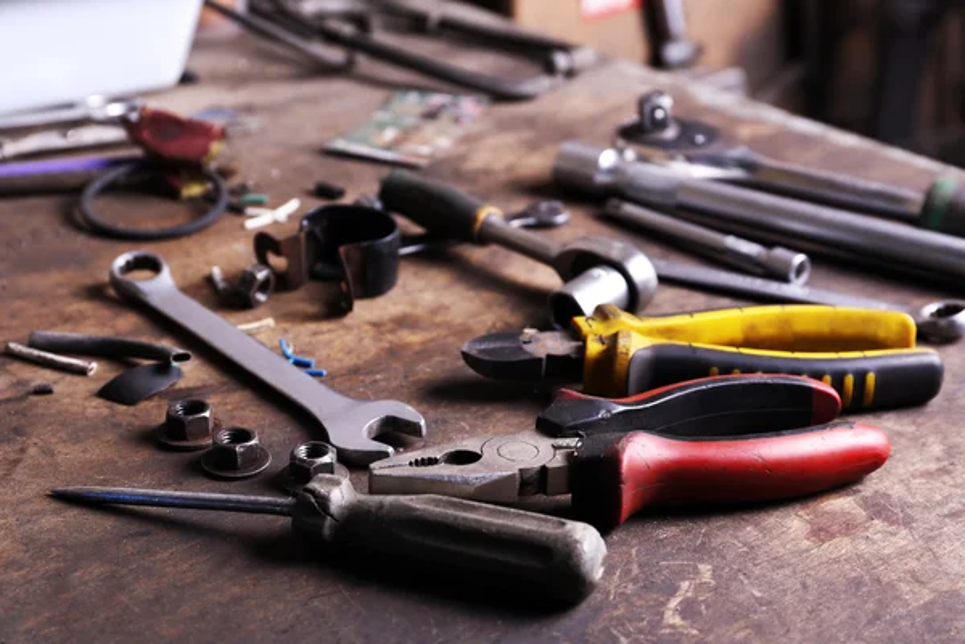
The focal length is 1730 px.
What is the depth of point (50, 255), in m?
0.77
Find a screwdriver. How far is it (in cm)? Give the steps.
Pixel: (412, 532)
Opposite edges: (50, 493), (600, 561)
Apparent span = sqrt((600 - 50)^2 + (561 - 493)^2) = 554 px
True span: about 17.3 cm
Depth = focal length * true span / apparent span = 1730 * 17.3 / 554 = 54.0 cm
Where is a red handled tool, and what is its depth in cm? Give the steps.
Pixel: (658, 448)
Opposite edges: (369, 477), (880, 433)
Apparent span = sqrt((880 - 369)^2 + (477 - 433)^2) = 513 px
True span: about 17.1 cm
Depth = focal length * true span / apparent span = 1730 * 17.1 / 513 = 57.7 cm
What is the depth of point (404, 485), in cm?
56.8
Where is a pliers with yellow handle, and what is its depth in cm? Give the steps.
Pixel: (724, 350)
Opposite edges: (464, 350), (936, 353)
Apparent span = sqrt((936 - 464)^2 + (353 - 350)^2) = 472 px
True span: about 17.4 cm
Depth = focal length * true span / apparent span = 1730 * 17.4 / 472 = 63.8 cm
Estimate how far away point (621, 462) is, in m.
0.56
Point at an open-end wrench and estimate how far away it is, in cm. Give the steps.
Pixel: (269, 364)
Opposite edges: (111, 264), (423, 435)
Apparent span = sqrt((423 - 111)^2 + (435 - 264)^2) = 356 px
True span: about 13.4 cm
Depth = focal length * true span / apparent span = 1730 * 13.4 / 356 = 65.1 cm
